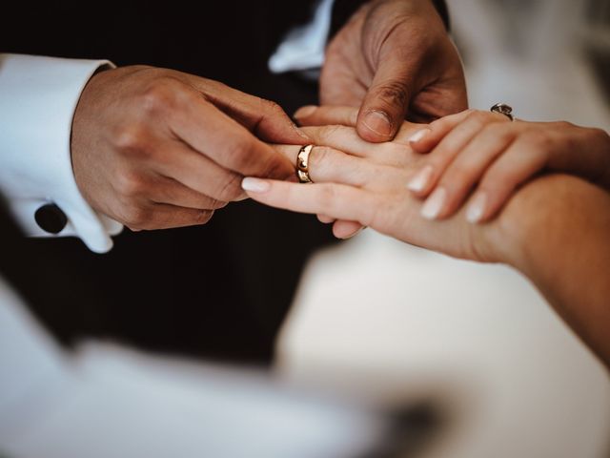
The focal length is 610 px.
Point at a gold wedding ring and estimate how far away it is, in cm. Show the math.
Location: (303, 164)
Edge pixels: (302, 182), (305, 145)
Apparent span = sqrt((305 - 302)^2 + (182 - 145)^2) = 37 px
Real span: about 1.9 cm
Depth = focal length * real span / apparent span = 610 * 1.9 / 37 = 31.3 cm
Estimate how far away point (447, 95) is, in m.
0.345
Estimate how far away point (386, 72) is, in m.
0.319
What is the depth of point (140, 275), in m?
0.390
